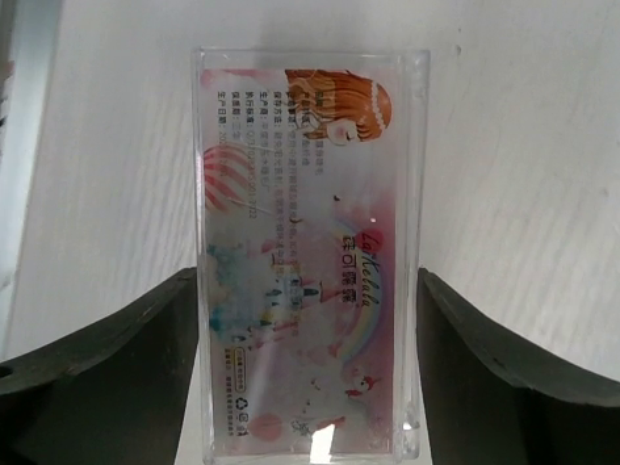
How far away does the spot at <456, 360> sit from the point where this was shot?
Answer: 9.8 centimeters
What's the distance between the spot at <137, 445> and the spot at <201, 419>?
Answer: 11.0 centimeters
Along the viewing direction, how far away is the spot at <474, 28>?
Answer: 16.8 centimeters
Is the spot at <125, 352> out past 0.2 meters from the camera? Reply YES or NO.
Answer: NO
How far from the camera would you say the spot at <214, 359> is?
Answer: 14.1 centimeters
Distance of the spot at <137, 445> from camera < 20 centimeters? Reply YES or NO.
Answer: YES
